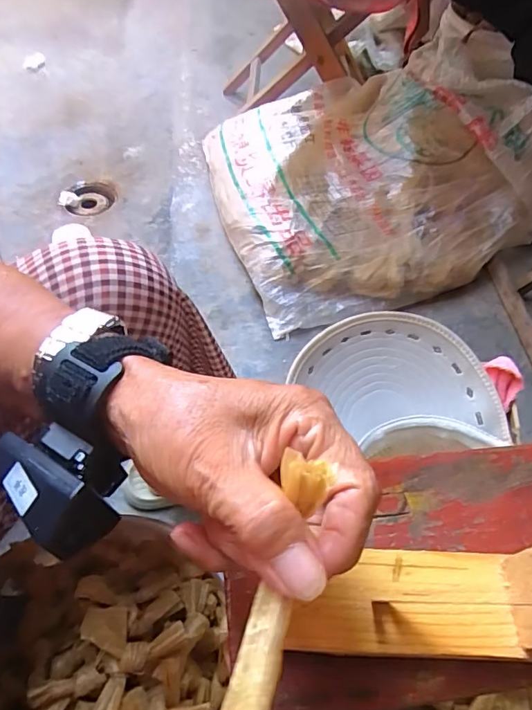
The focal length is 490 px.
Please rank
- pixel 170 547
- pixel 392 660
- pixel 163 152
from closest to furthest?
pixel 392 660 < pixel 170 547 < pixel 163 152

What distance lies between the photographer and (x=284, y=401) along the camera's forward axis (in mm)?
195

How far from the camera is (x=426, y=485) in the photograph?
0.291 metres

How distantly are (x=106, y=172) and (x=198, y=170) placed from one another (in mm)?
239

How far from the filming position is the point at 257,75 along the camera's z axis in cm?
122.2

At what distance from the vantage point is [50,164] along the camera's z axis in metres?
1.155

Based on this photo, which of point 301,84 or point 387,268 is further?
point 301,84

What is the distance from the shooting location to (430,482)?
0.291 metres

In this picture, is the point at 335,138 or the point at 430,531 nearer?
the point at 430,531

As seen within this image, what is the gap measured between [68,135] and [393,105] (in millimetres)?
823

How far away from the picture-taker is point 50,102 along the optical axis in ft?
4.360

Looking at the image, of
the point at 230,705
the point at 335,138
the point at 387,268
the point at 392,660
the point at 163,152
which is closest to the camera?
the point at 230,705

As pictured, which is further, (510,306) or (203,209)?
(203,209)

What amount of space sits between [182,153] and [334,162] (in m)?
0.381

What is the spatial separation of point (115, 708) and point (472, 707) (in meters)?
0.314

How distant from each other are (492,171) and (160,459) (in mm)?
977

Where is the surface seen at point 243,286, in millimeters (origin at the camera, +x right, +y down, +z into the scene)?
(-42, -129, 913)

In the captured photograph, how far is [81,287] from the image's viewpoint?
0.315 meters

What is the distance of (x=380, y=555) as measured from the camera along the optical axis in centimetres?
25.0

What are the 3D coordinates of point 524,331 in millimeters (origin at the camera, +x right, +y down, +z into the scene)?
(459, -42, 865)

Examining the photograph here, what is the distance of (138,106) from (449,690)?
4.539 ft

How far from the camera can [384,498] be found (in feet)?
0.936

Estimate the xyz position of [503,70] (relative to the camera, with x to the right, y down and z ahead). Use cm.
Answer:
(49.4, -59.2, 99.6)
